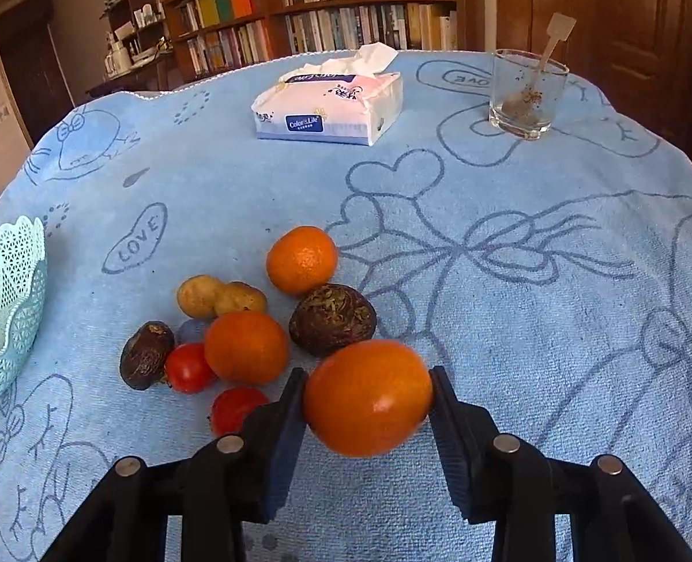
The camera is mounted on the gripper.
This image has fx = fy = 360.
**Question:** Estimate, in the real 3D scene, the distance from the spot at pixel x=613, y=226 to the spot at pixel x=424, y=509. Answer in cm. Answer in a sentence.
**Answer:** Measured point to point, the spot at pixel x=613, y=226 and the spot at pixel x=424, y=509 are 22.2 centimetres apart.

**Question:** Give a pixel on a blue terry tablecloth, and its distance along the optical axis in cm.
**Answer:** x=545, y=263, 19.0 centimetres

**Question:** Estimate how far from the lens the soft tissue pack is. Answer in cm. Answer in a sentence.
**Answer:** The estimated depth of the soft tissue pack from the camera is 28.0 centimetres.

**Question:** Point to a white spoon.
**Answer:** x=552, y=44

